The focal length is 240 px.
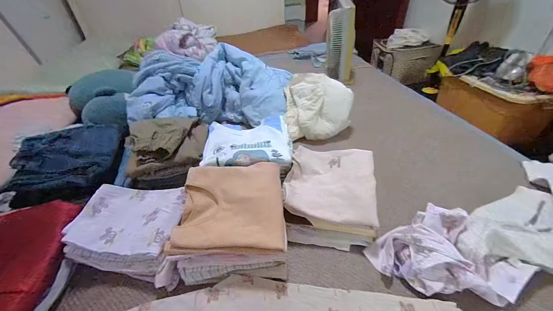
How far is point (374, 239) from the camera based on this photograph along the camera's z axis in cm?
55.4

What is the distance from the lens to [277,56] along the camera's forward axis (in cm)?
168.4

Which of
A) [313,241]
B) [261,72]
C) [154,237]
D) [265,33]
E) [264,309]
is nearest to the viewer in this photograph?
[264,309]

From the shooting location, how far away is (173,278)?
513mm

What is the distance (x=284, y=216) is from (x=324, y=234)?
0.354ft

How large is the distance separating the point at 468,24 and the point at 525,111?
2.899ft

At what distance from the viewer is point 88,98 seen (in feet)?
4.17

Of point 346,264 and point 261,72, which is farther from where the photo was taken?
point 261,72

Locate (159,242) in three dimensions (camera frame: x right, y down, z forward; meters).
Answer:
(-0.248, 0.185, 0.508)

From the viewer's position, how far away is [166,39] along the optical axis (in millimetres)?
1132

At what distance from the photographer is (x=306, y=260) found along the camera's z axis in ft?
1.78

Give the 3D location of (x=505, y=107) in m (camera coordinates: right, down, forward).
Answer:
(1.447, -0.306, 1.516)

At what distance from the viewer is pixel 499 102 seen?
1526 millimetres

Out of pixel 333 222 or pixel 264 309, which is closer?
pixel 264 309

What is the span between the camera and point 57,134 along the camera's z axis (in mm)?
802

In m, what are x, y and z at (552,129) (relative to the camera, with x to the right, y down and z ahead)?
(1.655, -0.158, 1.437)

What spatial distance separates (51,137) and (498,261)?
124.1 centimetres

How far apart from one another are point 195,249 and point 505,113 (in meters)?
2.00

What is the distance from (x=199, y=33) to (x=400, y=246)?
6.801ft

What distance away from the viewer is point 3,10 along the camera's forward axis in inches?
70.28

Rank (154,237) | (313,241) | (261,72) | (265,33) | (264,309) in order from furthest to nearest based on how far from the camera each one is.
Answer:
(265,33) → (261,72) → (313,241) → (154,237) → (264,309)

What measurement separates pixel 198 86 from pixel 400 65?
6.939 ft

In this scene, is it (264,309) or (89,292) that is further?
(89,292)
